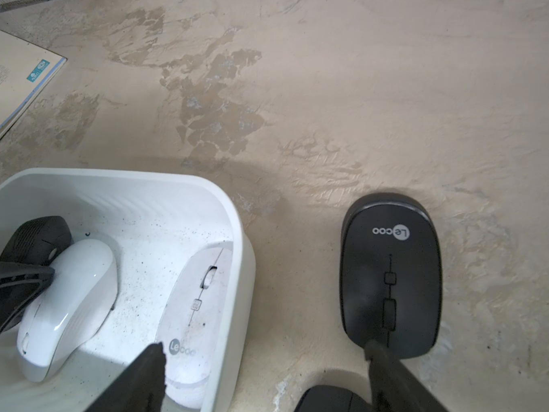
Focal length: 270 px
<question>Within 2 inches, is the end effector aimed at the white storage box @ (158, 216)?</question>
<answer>No.</answer>
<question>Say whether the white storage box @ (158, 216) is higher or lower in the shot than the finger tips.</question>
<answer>In the shot, the white storage box @ (158, 216) appears higher than the finger tips.</answer>
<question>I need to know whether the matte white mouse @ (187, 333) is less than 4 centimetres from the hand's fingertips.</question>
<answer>No.</answer>
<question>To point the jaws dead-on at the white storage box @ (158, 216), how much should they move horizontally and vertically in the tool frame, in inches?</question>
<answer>Go 4.0 inches to the left and 1.3 inches down.</answer>
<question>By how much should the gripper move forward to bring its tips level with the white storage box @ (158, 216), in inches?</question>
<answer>6.3 inches from the fingertips.</answer>
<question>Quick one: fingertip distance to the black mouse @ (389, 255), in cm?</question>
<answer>About 10.6 centimetres from the black mouse @ (389, 255).</answer>
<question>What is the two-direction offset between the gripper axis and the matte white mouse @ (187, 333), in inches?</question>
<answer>Aligning the claw with the matte white mouse @ (187, 333) in the tool frame takes 2.1 inches to the left and 2.5 inches down.</answer>
